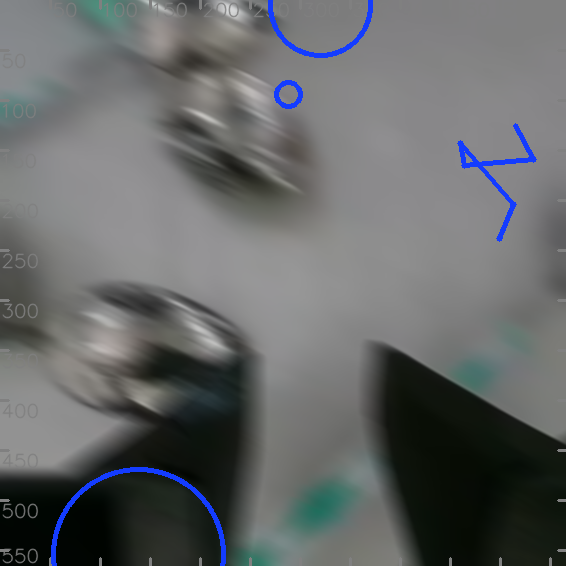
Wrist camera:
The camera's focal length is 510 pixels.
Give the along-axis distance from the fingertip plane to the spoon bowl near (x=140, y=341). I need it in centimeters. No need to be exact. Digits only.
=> 4
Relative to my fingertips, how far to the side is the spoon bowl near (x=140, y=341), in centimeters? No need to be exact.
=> 5 left
